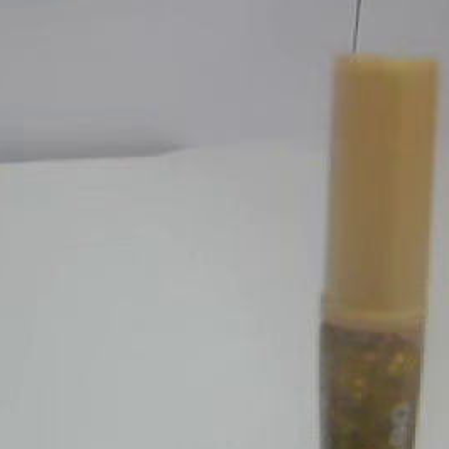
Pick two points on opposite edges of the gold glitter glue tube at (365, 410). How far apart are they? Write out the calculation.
True span ≈ 1.3 cm
Edge pixels: (322, 409), (418, 413)
Apparent span = √((418 - 322)² + (413 - 409)²) = 96 px
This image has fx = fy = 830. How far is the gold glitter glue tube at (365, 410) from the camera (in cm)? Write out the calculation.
Distance from the camera = focal length · true span / apparent span = 830 · 1.3 / 96 = 11.2 cm
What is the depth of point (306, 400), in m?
0.48
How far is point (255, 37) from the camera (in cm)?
79.4
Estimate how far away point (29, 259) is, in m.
0.59
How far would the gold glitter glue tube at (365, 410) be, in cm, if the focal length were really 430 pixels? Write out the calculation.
Distance from the camera = focal length · true span / apparent span = 430 · 1.3 / 96 = 5.8 cm
